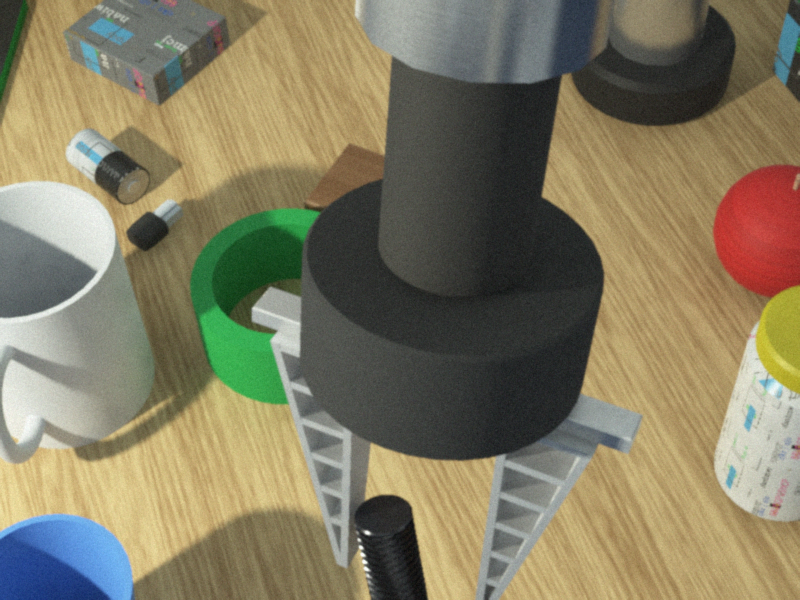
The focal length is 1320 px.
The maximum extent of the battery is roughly 6 centimetres.
